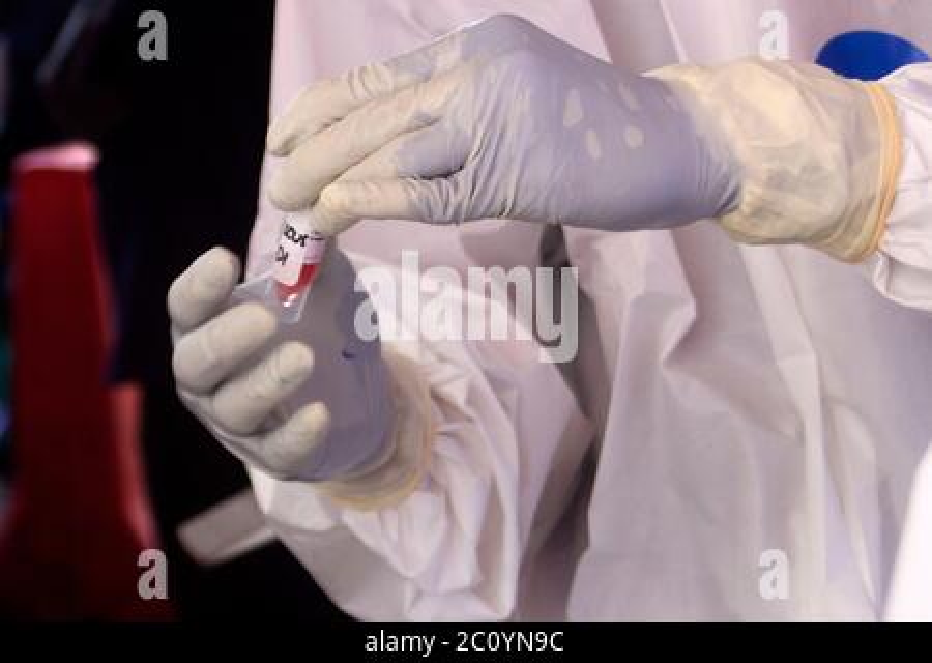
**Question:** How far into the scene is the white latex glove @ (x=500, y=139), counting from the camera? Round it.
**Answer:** Roughly 73 centimeters from the viewpoint.

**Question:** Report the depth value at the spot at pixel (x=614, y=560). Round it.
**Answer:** 94 centimeters, roughly.

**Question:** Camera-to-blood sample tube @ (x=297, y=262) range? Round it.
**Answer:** About 78 centimeters.

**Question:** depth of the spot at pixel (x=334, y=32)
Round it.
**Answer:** Somewhere near 91 centimeters.

